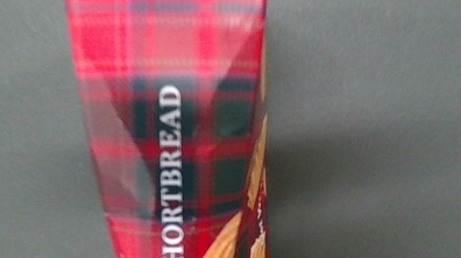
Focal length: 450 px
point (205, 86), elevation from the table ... 0.107 meters
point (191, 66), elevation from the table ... 0.108 meters
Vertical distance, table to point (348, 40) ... 0.000 meters
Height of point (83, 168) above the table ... 0.000 meters
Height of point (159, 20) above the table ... 0.107 meters
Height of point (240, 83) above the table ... 0.105 meters
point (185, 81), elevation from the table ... 0.108 meters
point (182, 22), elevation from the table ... 0.107 meters
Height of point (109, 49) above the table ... 0.107 meters
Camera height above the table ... 0.204 meters
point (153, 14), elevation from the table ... 0.107 meters
